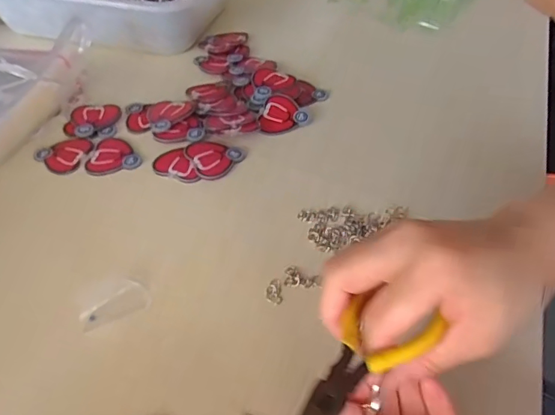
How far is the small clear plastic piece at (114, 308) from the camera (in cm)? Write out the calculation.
Edges: (78, 318), (148, 291)
Physical span ≈ 5.5 cm
Span in the image = √((148 - 78)² + (318 - 291)²) = 75 px
Focal length ≈ 470 px
Depth = focal length × physical span / span in the image = 470 × 5.5 / 75 = 34.5 cm
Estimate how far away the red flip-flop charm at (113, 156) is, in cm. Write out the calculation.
Edges: (84, 166), (139, 155)
Physical span ≈ 5.5 cm
Span in the image = √((139 - 84)² + (166 - 155)²) = 56 px
Depth = focal length × physical span / span in the image = 470 × 5.5 / 56 = 46.2 cm
